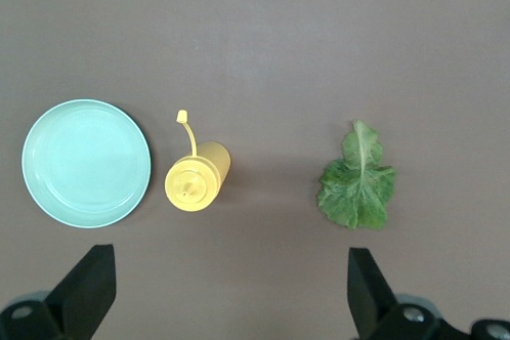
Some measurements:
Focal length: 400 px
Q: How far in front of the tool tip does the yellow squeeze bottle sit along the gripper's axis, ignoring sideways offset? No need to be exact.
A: 28 cm.
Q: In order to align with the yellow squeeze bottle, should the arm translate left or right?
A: Hmm, left.
